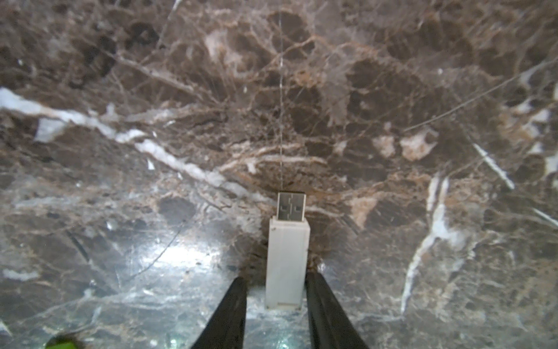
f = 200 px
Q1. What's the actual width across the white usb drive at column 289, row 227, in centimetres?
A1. 1.7 centimetres

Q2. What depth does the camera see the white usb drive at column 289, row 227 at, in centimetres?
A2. 8.5 centimetres

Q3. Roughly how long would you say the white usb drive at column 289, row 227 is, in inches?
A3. 2.0 inches

